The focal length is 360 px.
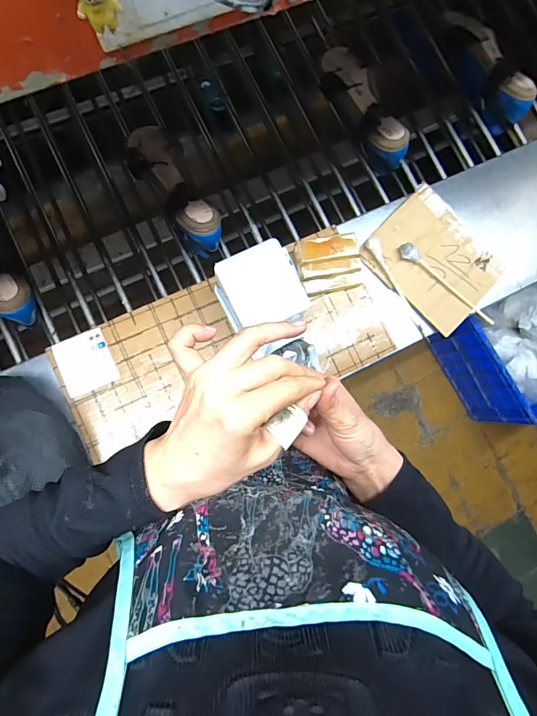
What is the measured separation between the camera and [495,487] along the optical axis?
1420 mm

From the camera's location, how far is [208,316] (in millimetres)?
571

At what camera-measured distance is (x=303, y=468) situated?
330mm

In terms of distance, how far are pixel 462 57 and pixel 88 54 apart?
2.571 ft

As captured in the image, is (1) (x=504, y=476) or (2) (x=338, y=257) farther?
(1) (x=504, y=476)

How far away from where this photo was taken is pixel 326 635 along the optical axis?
0.173 m

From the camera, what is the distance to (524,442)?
4.848 feet

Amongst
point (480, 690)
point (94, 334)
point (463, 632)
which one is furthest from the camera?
point (94, 334)

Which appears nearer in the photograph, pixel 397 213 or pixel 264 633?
pixel 264 633

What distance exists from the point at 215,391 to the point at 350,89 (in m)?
0.687

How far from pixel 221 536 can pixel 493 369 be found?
1.230 m

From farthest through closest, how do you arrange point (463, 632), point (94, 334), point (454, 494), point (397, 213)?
point (454, 494), point (397, 213), point (94, 334), point (463, 632)

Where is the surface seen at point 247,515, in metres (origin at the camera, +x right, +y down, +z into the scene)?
(-0.013, 0.100, 0.228)

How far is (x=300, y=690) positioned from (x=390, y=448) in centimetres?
19.9

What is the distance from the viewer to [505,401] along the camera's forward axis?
1212mm

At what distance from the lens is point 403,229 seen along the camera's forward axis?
623 millimetres

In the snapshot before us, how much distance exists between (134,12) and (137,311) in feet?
1.384

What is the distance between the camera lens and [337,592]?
190 millimetres

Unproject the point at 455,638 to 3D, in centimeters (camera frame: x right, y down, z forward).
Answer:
(9.1, 13.7, 17.6)

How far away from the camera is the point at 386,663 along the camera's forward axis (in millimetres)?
160

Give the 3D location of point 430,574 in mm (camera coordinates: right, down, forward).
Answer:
(94, 125, 209)

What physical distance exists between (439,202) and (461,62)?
315 mm

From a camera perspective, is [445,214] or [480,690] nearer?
[480,690]
